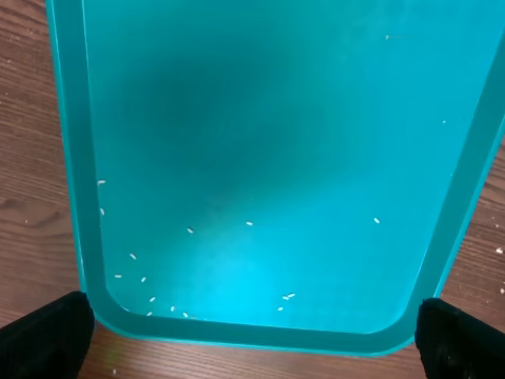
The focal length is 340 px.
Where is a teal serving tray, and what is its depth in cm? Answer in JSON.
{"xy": [255, 125], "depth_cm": 24.6}
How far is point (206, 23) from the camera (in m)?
0.220
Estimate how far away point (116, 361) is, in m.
0.347
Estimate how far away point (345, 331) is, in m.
0.321
